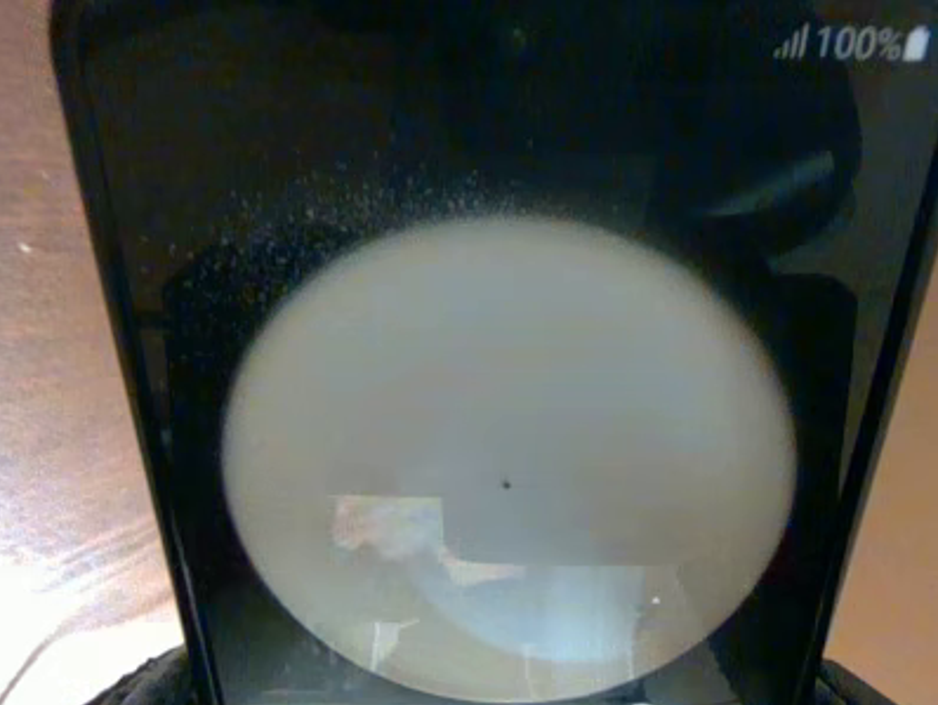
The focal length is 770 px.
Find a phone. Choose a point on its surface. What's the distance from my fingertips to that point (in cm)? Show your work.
Where the fingertips would meet: at (509, 697), depth ≈ 9.5 cm
Phone: at (517, 239), depth ≈ 6.6 cm
Forward = object depth - fingertip depth = 6.6 - 9.5 = -2.9 cm
Right of the fingertips ≈ 0.1 cm
Down from the fingertips ≈ -5.0 cm
Straight-line distance = √(forward² + right² + down²) = √((-2.9)² + 0.1² + (-5.0)²) = 5.8 cm
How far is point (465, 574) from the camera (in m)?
0.08
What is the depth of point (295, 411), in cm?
7.3
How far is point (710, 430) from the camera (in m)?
0.07
